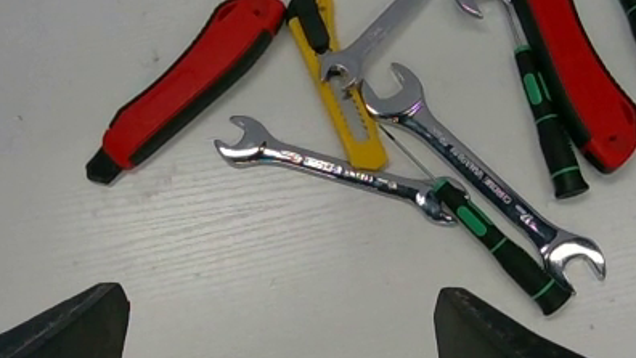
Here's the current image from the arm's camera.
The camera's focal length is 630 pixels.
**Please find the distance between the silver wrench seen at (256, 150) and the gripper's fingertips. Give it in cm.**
24.4cm.

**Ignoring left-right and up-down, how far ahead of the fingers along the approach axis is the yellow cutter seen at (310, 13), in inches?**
10.7in.

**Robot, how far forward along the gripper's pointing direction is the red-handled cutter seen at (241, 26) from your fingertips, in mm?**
258mm.

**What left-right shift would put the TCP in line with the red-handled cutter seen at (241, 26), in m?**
Left by 0.033m.

